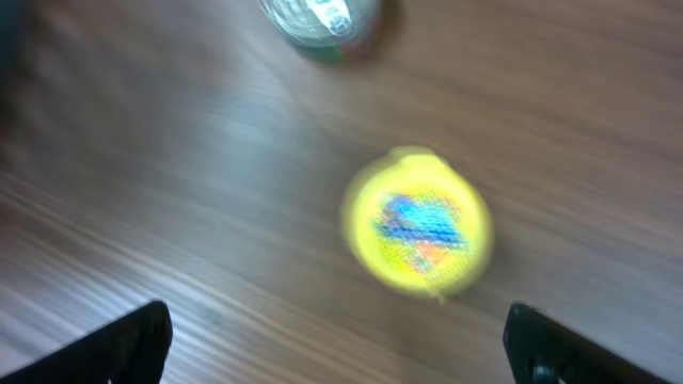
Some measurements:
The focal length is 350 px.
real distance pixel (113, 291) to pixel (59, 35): 8.2 inches
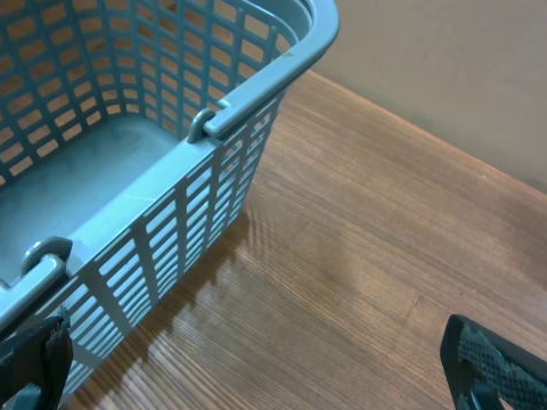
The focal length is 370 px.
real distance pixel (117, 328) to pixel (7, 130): 10.2 inches
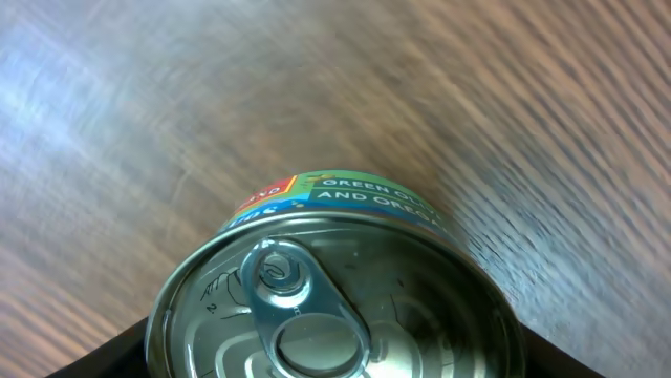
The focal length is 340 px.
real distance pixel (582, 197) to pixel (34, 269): 6.3 inches
